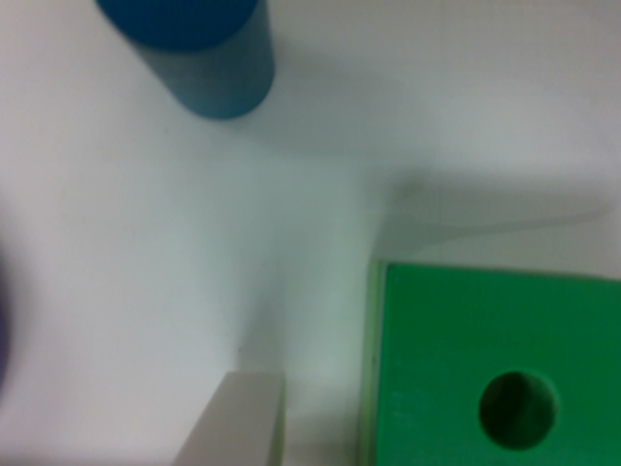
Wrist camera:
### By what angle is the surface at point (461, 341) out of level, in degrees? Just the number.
1

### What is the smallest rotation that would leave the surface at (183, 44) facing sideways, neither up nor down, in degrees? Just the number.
80

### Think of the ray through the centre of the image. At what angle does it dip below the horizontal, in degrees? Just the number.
88

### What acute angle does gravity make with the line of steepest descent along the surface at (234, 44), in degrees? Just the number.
0

